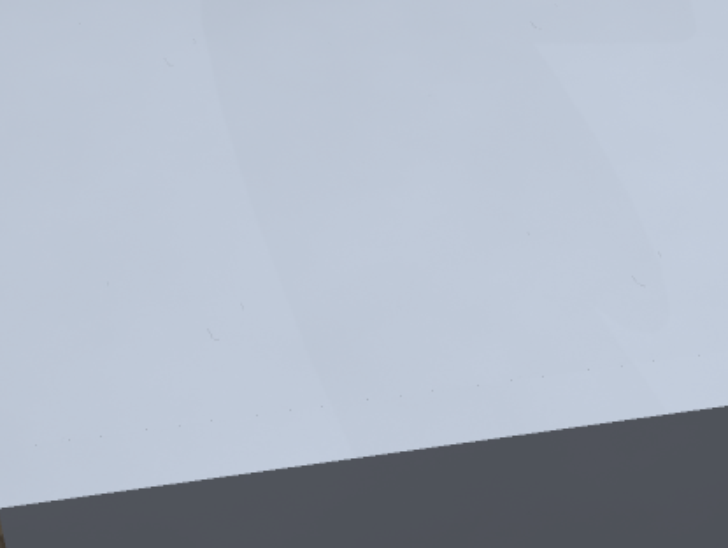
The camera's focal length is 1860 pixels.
[request] Find the distance between the surface at (249,366) and the camera. Round it. Write numbers in words.
[reply] eighteen inches
[request] Find the distance between the surface at (158,450) and the camera. Round it. Write numbers in words.
[reply] seventeen inches
[request] Find the distance between the surface at (67,241) and the camera. Round it. Write numbers in words.
[reply] nineteen inches
